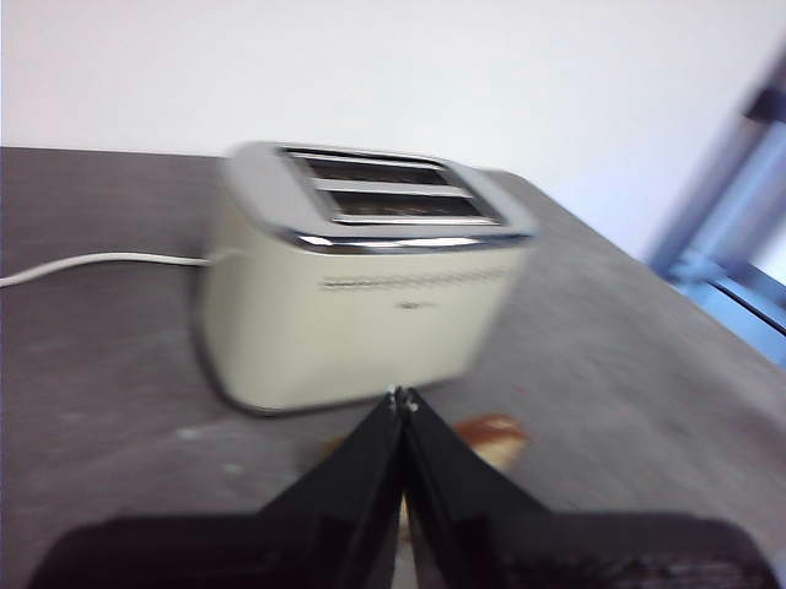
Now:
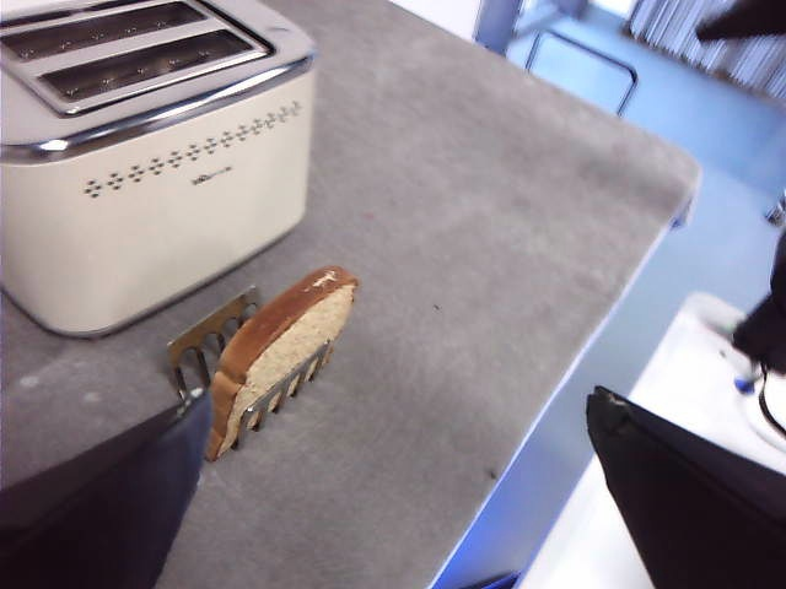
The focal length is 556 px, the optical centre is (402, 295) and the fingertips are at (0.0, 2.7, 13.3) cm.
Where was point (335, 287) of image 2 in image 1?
[510, 438]
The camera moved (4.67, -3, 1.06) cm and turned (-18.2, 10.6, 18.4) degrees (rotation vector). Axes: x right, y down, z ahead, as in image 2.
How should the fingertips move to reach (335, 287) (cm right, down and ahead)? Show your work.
Match in image 1: (510, 438)
Lens distortion: small
Corrected for the turn = (510, 438) rotated by (18.2, -10.6, -18.4) degrees = (416, 236)
Disparity in x = 416 − 335 = 81 px
Pixels from centre = 416 − 402 = 14 px
Depth = (focal length × move right − pixels from centre × move ahead) ÷ disparity = (556 × 4.67 − 14 × 1.06) ÷ 81 = (2596.52 − 14.84) ÷ 81 = 2581.68 ÷ 81 = 31.9 cm
Right of the camera = (x − centre x) × depth ÷ focal length = (335 − 402) × 31.9 ÷ 556 = -3.8 cm
Down from the camera = (y − centre y) × depth ÷ focal length = (287 − 295) × 31.9 ÷ 556 = -0.5 cm
Offset = (right, down, depth) − fingertips = (-3.8, -0.5, 31.9) − (0.0, 2.7, 13.3) = (-3.8, -3.2, 18.6) cm
If I closed now, would that point be between the fingertips? no
